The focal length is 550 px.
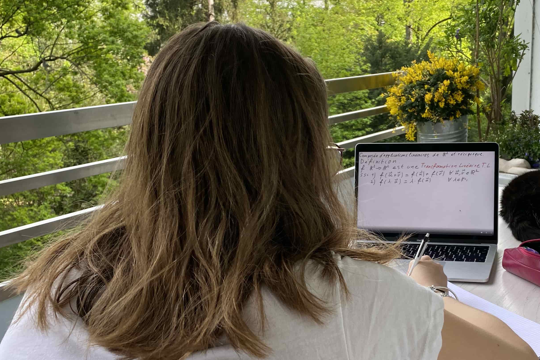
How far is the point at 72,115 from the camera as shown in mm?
2274

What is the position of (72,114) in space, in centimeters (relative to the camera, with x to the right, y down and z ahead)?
(-81, -27, 227)

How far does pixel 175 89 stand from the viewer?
0.64 metres

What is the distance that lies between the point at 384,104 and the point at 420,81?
5160mm

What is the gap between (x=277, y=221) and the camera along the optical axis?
0.64 meters

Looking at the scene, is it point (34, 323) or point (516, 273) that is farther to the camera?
point (516, 273)

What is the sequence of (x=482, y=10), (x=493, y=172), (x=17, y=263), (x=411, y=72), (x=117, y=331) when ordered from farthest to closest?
(x=482, y=10) → (x=411, y=72) → (x=493, y=172) → (x=17, y=263) → (x=117, y=331)

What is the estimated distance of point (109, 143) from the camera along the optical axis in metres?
6.19

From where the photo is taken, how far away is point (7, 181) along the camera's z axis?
2.41 meters

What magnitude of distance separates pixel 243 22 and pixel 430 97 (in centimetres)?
140

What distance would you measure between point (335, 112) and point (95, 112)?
4919mm

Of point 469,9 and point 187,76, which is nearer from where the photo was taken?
point 187,76

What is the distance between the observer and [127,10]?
20.4ft

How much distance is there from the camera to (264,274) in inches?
23.6

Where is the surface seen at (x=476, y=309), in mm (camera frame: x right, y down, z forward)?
(325, 205, 845)

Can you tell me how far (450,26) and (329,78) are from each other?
11.5 feet

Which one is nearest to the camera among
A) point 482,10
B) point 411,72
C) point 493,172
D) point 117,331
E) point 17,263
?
point 117,331

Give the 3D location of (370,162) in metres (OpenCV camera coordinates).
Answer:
(0.26, -0.05, 1.43)

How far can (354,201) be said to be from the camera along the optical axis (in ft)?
4.38

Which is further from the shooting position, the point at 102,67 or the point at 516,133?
the point at 102,67

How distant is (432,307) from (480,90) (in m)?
1.64

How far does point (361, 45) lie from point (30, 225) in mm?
6114

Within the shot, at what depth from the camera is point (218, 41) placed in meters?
0.65
